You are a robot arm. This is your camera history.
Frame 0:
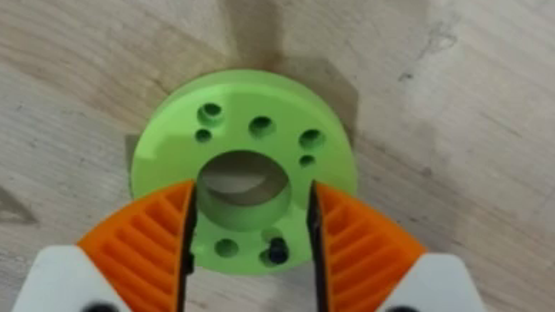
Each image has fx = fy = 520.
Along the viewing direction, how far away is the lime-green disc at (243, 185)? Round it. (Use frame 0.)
About 0.22 meters.
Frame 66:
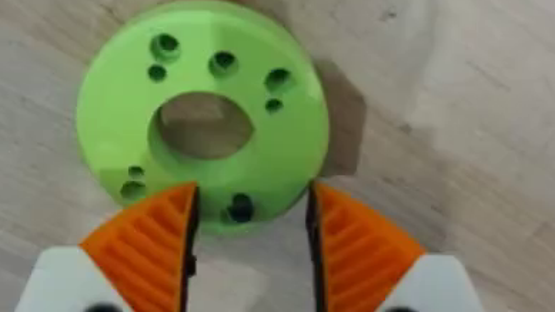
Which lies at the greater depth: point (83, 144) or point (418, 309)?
Point (83, 144).
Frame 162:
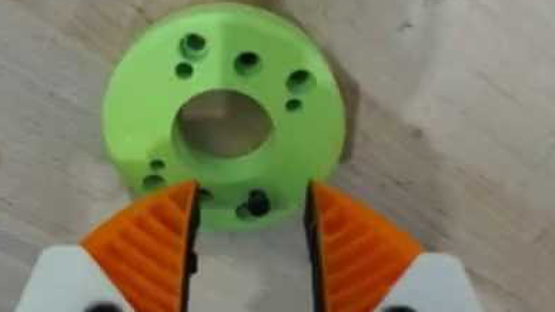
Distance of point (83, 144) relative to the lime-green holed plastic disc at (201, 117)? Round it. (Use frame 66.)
About 0.04 meters.
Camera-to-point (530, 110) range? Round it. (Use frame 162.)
About 0.21 meters.
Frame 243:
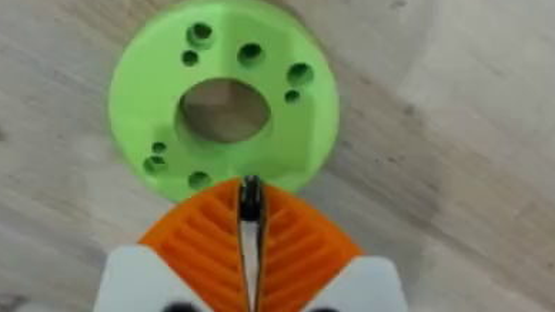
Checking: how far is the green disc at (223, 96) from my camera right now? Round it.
About 0.21 meters.
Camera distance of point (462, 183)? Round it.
About 0.24 meters.
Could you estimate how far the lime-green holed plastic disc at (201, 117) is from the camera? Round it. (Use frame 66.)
About 0.19 meters.
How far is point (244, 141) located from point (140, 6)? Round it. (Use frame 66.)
About 0.06 meters.
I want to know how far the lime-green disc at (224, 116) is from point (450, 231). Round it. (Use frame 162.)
About 0.12 meters.
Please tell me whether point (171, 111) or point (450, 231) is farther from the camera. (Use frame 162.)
Point (450, 231).
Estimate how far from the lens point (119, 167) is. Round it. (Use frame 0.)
About 0.22 meters.
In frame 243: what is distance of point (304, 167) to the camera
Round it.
About 0.21 meters.
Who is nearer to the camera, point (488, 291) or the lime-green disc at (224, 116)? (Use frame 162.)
The lime-green disc at (224, 116).
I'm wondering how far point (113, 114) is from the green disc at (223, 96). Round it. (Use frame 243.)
About 0.04 meters.
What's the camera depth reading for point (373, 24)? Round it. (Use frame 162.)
About 0.19 meters.
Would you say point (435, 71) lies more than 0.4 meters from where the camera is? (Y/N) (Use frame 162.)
N.
